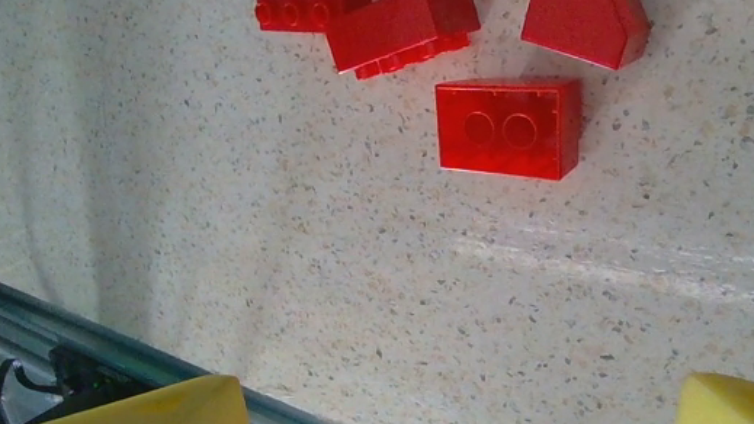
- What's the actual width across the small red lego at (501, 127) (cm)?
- 3.3 centimetres.
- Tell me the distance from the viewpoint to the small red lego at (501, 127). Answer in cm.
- 19.9 centimetres.
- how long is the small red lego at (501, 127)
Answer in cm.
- 5.1 centimetres.
